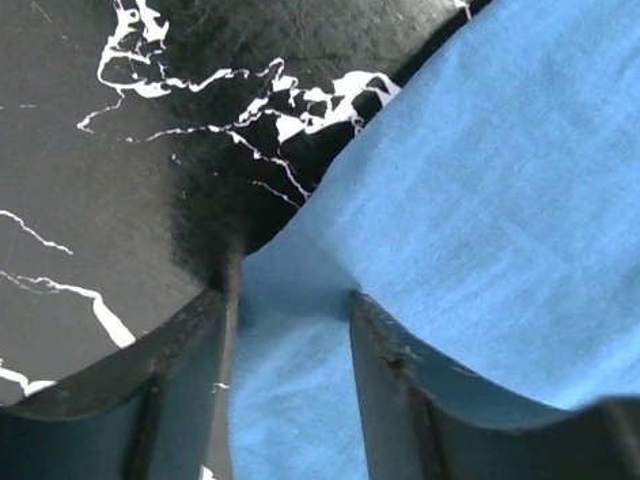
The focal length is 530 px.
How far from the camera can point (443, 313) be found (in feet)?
0.520

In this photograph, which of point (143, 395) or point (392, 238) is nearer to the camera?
point (143, 395)

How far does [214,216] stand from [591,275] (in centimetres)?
10.8

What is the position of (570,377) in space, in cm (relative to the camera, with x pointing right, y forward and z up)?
(8.1, 17.5, -4.4)

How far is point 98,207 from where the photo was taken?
0.134m

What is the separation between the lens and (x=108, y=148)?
0.414ft

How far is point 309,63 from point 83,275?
0.084 metres

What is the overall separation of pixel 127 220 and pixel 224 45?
0.052m

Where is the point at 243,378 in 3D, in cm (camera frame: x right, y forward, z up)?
(-2.4, 16.6, -4.4)

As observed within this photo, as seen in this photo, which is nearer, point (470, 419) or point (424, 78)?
point (470, 419)

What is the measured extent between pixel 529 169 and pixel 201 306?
8.9 cm

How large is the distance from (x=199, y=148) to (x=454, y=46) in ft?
0.209

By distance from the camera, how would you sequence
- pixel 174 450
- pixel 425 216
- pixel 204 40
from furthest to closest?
pixel 425 216
pixel 204 40
pixel 174 450

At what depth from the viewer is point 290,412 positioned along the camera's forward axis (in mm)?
174

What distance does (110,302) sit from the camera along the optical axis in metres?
0.149

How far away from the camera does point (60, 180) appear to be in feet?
0.425

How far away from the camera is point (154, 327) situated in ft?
0.507

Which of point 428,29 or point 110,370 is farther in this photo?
point 428,29

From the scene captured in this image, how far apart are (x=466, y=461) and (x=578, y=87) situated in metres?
0.105

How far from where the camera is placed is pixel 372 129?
0.422 feet

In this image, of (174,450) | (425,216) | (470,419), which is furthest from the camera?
(425,216)

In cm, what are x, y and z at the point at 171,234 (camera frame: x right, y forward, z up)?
(-3.9, 13.9, 0.1)

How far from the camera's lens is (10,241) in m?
0.137
